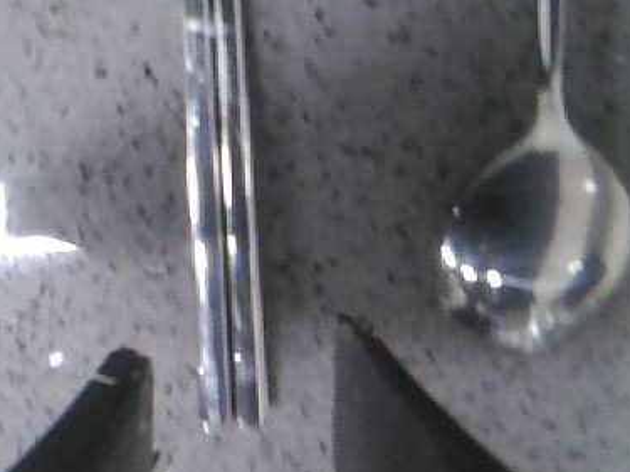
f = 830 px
Question: Measure the spot at 185,78 to the spot at 64,173, straight line. Use cm.
Answer: 3.0 cm

Question: How much is the distance from the spot at 425,98 to the spot at 530,183 in cm?
Answer: 2.7 cm

Question: Estimate the distance from the camera to the spot at 64,173. Use cm.
Answer: 15.8 cm

Question: Depth of the spot at 425,98 from the viewer in cm?
Answer: 16.2 cm

Question: Looking at this photo, what's the depth of the spot at 185,78 in cm?
Answer: 15.6 cm

